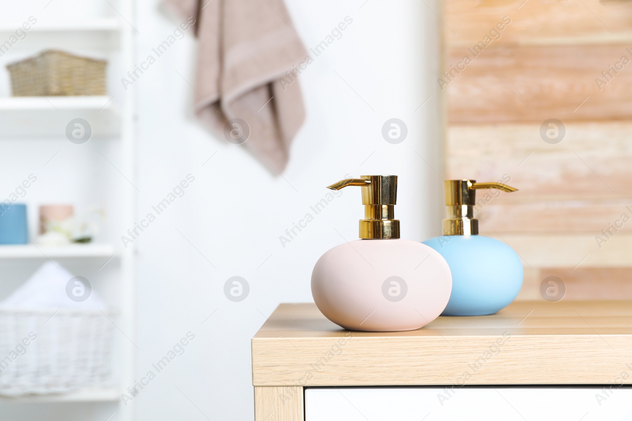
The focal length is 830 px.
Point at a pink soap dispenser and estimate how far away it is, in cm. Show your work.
Location: (380, 270)
Endpoints: (363, 175), (391, 331)
Apparent size = √((391 - 363)² + (331 - 175)²) = 158 px
Actual size ≈ 13.5 cm
Depth = focal length × actual size / apparent size = 830 × 13.5 / 158 = 70.9 cm
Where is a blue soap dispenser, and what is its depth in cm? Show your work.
Location: (475, 255)
Endpoints: (458, 180), (489, 313)
Apparent size = √((489 - 458)² + (313 - 180)²) = 137 px
Actual size ≈ 13.3 cm
Depth = focal length × actual size / apparent size = 830 × 13.3 / 137 = 80.6 cm
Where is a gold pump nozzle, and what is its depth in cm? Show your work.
Location: (376, 205)
Endpoints: (365, 175), (388, 238)
Apparent size = √((388 - 365)² + (238 - 175)²) = 67 px
Actual size ≈ 6.0 cm
Depth = focal length × actual size / apparent size = 830 × 6.0 / 67 = 74.3 cm
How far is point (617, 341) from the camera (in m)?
0.664
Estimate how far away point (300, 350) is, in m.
0.670
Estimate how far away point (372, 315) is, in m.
0.699
